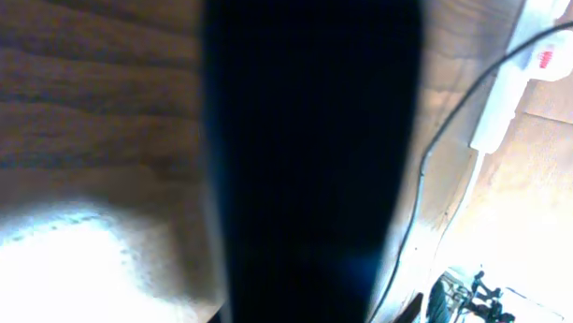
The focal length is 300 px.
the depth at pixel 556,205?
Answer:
Around 26.7 inches.
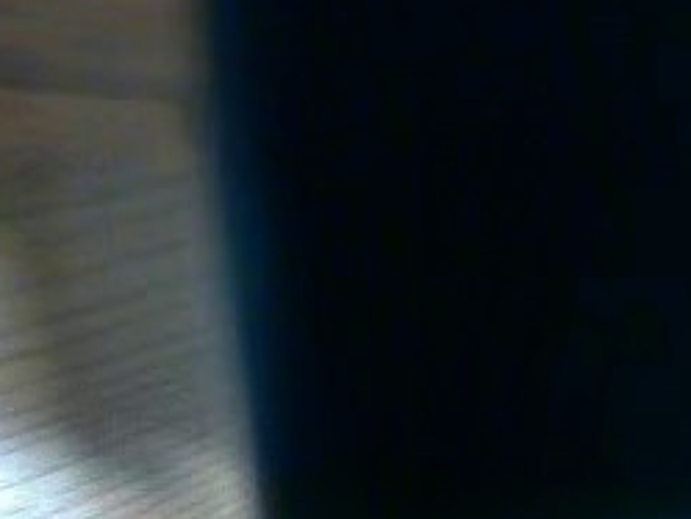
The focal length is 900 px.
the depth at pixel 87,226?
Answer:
Around 4.8 inches.
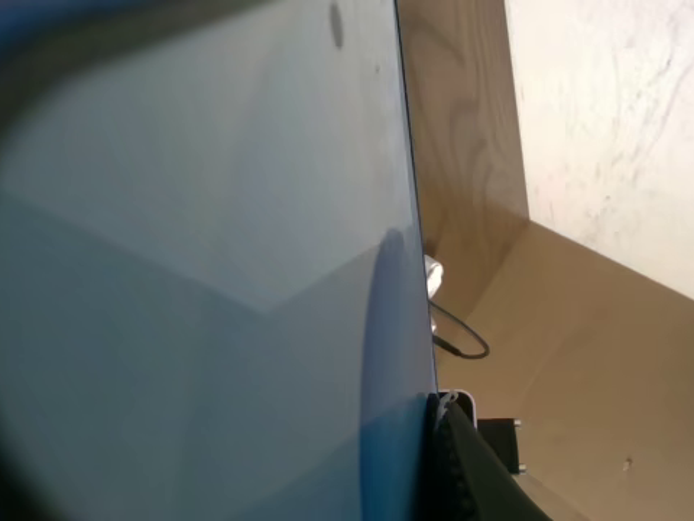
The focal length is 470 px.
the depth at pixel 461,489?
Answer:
Around 2.4 inches.
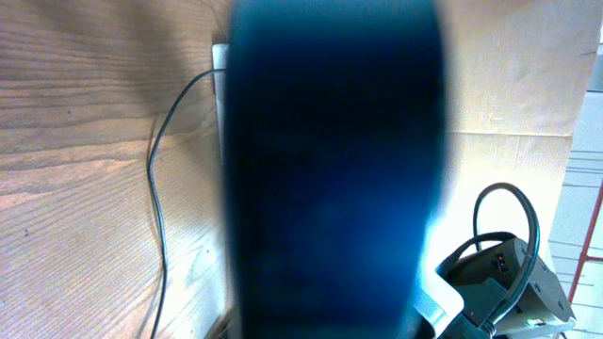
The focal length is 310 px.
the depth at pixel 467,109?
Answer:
Around 32.6 inches.
